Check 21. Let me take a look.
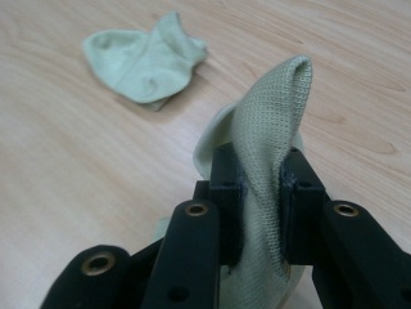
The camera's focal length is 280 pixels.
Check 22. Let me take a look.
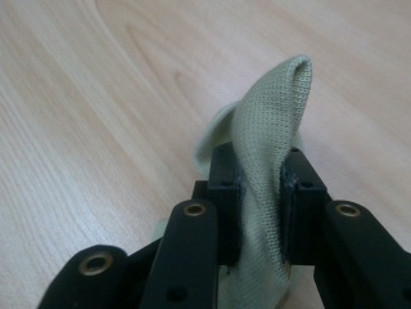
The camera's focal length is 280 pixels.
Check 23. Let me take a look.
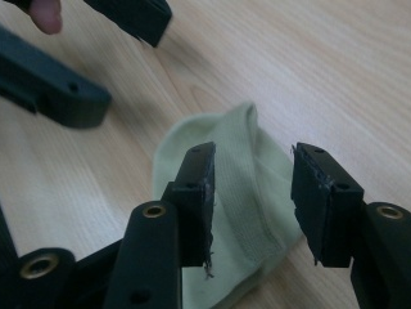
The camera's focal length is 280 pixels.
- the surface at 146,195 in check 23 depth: 148 mm.
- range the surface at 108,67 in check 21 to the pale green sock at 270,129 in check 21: 201 mm.
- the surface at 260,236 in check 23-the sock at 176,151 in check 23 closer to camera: The surface at 260,236 in check 23.
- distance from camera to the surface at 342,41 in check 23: 175 mm.
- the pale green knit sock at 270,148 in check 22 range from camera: 85 mm.
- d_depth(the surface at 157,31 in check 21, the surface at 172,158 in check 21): 41 mm.
